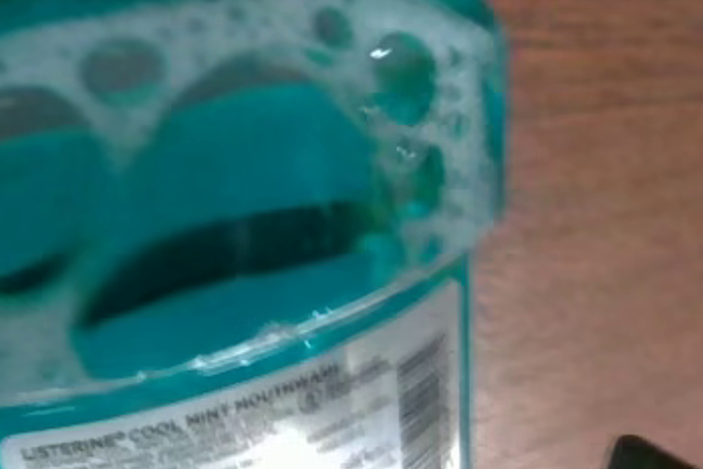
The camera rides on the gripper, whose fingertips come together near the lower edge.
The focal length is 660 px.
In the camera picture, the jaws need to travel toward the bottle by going up.
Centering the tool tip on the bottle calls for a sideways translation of 1.1 cm to the left.
